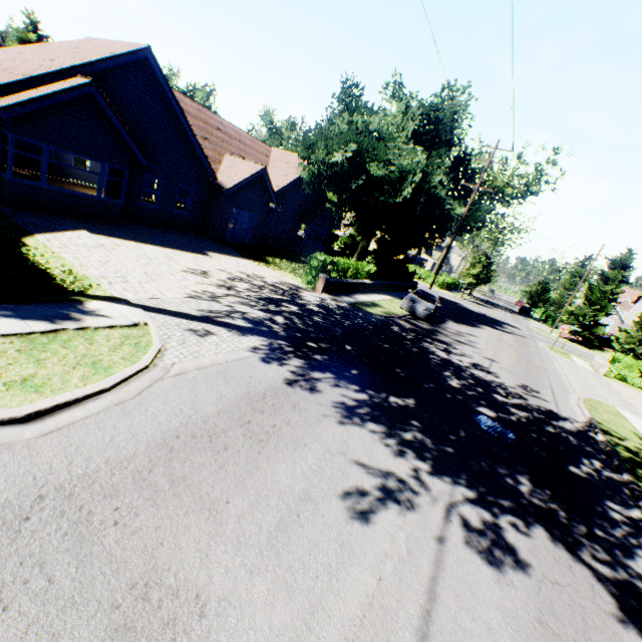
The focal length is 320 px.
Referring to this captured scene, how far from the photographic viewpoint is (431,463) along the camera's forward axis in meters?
6.18

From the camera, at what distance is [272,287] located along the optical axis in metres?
14.5

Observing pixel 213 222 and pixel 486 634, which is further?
pixel 213 222

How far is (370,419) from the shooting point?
688 centimetres

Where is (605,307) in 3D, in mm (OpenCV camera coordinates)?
(33500, -1595, 37812)

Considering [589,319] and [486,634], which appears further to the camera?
[589,319]

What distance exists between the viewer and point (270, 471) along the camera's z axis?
462 cm

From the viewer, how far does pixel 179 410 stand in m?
5.13

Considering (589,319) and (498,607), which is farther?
(589,319)

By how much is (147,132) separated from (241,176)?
18.0ft

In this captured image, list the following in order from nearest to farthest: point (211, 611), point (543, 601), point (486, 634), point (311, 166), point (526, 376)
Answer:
1. point (211, 611)
2. point (486, 634)
3. point (543, 601)
4. point (526, 376)
5. point (311, 166)

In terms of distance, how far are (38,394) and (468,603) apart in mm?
6108

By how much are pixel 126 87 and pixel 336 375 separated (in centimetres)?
1633

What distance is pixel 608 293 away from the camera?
37.4m

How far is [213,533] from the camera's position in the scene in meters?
3.56

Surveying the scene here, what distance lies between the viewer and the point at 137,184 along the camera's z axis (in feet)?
54.7

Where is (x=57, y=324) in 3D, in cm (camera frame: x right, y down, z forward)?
(-494, 7, 602)

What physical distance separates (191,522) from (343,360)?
6.28 meters

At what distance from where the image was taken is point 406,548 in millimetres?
4230

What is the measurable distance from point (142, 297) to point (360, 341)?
704 cm

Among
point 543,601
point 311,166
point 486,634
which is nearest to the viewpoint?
point 486,634

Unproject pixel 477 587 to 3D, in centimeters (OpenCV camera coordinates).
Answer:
(199, 337, 407)

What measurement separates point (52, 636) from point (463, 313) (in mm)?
32114
